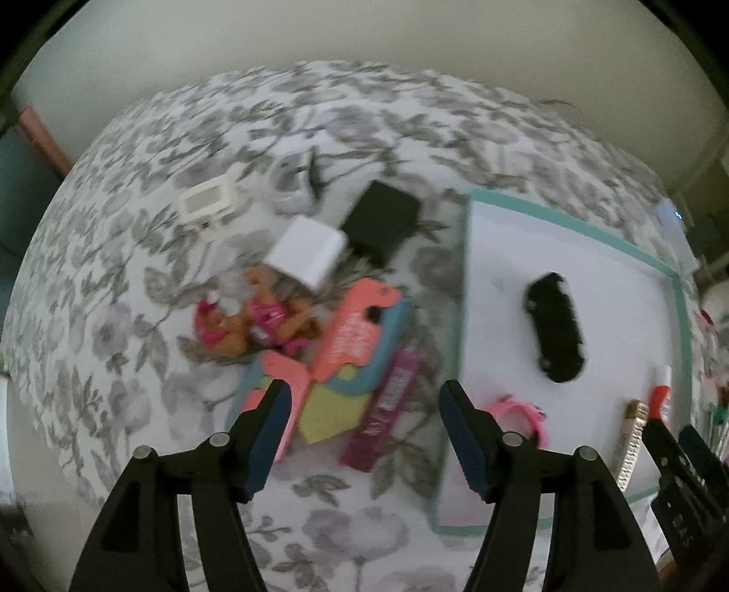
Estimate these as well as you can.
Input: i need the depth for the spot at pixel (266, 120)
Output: Its depth is about 26.2 cm.
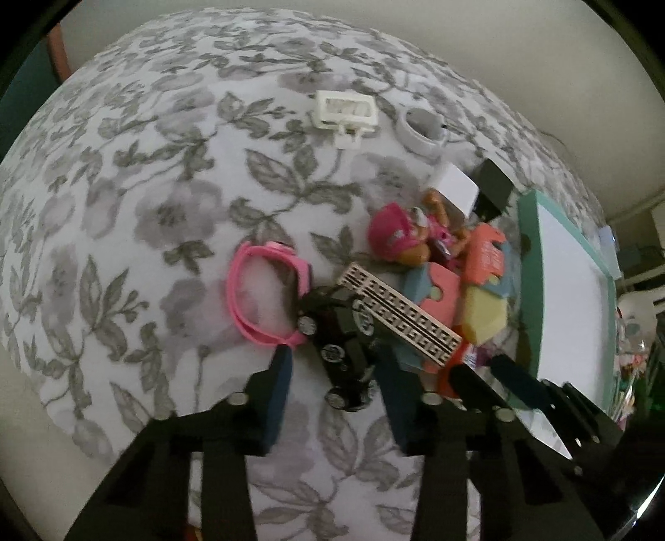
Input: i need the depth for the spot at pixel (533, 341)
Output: Its depth is about 16.6 cm.
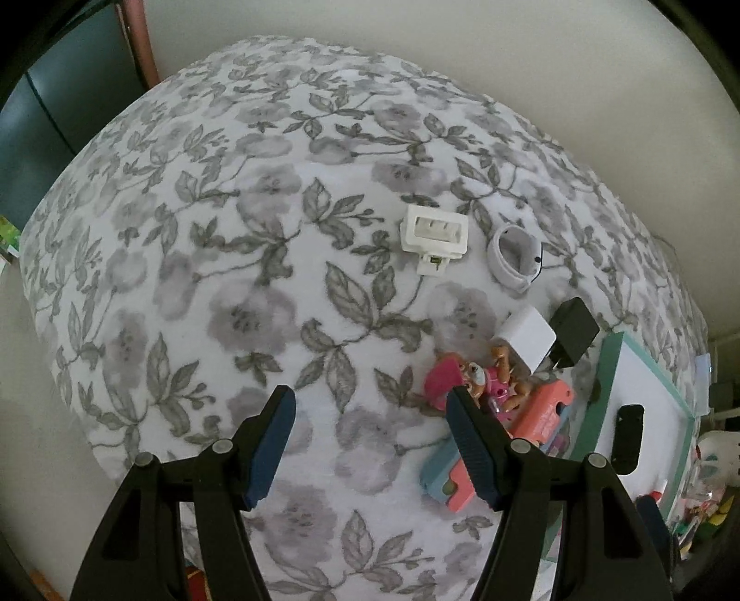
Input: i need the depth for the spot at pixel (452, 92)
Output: Its depth is about 32.1 cm.
